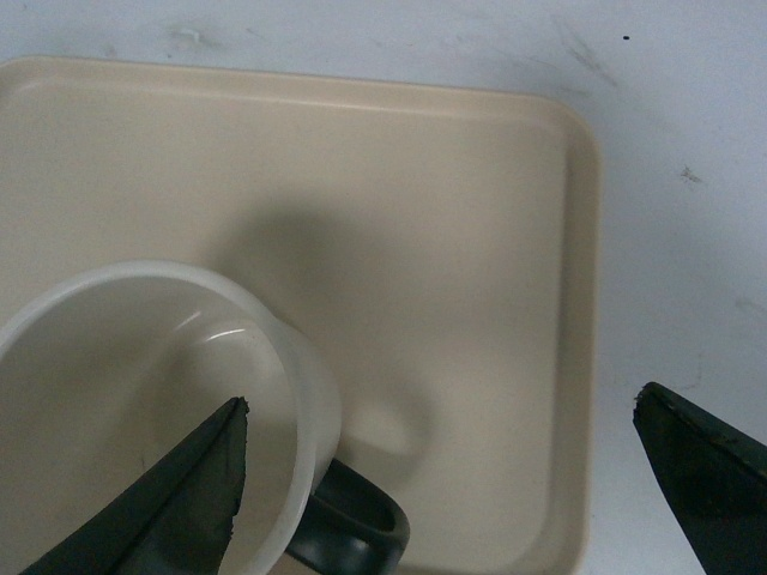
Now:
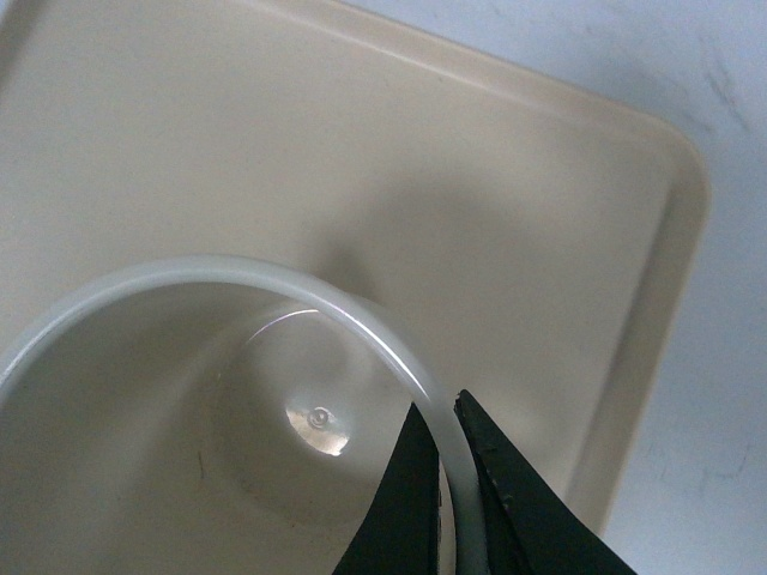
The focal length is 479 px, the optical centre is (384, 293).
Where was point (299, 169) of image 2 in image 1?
[239, 220]
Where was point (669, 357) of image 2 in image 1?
[608, 296]
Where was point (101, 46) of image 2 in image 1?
[40, 160]
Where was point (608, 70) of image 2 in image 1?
[485, 67]
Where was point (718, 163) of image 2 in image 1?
[600, 119]
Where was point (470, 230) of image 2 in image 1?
[403, 233]
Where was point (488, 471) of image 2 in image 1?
on the gripper
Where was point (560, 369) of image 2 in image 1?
[515, 332]
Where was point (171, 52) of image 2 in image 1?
[104, 149]
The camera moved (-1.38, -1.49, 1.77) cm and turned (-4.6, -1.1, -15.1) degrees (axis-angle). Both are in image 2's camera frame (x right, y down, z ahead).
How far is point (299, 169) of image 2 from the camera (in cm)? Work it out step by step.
In image 1: (239, 220)
Lens distortion: small
With the camera's turn undone = (239, 220) rotated by (4.6, 1.1, 15.1) degrees = (276, 146)
Parallax in x = 276 - 299 = -23 px
Pixels from centre = 276 - 384 = -108 px
Depth = (focal length * move right - pixels from centre * move ahead) / parallax = (479 * (-1.38) - (-108) * 1.77) / (-23) = (-661.02 - (-191.16)) / (-23) = -469.86 / (-23) = 20.4 cm
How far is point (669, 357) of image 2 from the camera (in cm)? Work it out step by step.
In image 1: (608, 296)
Lens distortion: small
With the camera's turn undone = (608, 296) rotated by (4.6, 1.1, 15.1) degrees = (615, 318)
Parallax in x = 615 - 669 = -54 px
Pixels from centre = 615 - 384 = 231 px
Depth = (focal length * move right - pixels from centre * move ahead) / parallax = (479 * (-1.38) - 231 * 1.77) / (-54) = (-661.02 - 408.87) / (-54) = -1069.89 / (-54) = 19.8 cm
